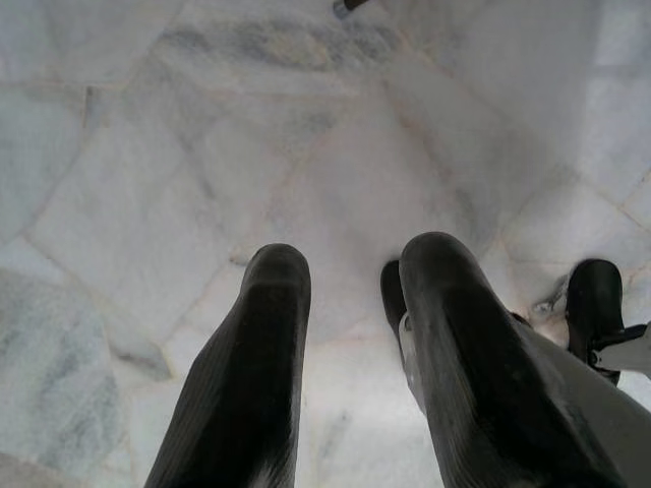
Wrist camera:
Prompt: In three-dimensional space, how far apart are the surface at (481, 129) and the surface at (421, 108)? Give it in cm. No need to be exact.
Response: 10 centimeters.

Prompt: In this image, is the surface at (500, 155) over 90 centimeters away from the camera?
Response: No.

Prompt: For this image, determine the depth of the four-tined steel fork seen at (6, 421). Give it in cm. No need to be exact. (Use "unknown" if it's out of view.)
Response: unknown

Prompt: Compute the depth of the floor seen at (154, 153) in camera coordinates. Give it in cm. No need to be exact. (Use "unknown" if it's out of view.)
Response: 69 centimeters.

